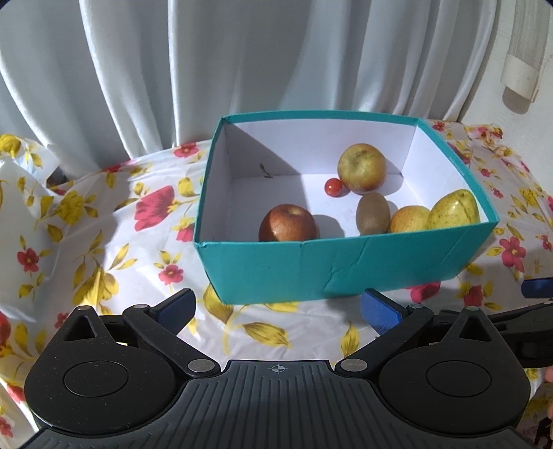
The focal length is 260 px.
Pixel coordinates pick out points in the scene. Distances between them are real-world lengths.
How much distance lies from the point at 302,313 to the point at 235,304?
2.72 inches

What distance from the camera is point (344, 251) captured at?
7.45 inches

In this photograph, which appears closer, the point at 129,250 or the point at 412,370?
the point at 412,370

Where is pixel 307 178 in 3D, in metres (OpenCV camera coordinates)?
(0.046, -0.075, 0.383)

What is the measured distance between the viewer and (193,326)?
0.24 m

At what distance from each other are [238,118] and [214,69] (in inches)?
4.78

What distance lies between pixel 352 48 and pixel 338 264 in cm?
40.9

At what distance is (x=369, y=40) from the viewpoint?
0.36m

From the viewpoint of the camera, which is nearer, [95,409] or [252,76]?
[95,409]

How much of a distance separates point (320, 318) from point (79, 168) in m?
0.48

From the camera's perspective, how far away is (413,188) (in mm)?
366

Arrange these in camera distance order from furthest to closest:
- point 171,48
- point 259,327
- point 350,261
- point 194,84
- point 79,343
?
point 194,84 > point 171,48 > point 259,327 > point 350,261 > point 79,343

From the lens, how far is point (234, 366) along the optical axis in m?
0.06

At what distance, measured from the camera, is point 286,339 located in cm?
23.6

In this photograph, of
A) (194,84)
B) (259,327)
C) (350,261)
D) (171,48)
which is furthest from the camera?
(194,84)

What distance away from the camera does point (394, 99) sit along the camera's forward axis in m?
0.48

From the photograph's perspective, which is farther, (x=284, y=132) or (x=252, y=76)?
(x=252, y=76)

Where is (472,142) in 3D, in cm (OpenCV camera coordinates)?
(48.0, -21.1, 47.3)

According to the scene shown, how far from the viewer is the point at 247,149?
350mm

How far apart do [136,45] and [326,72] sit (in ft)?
1.08

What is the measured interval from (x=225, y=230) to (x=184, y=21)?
0.30 m

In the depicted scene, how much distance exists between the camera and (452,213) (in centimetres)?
20.7

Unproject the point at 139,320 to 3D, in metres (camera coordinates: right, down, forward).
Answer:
(-0.050, 0.034, 0.081)
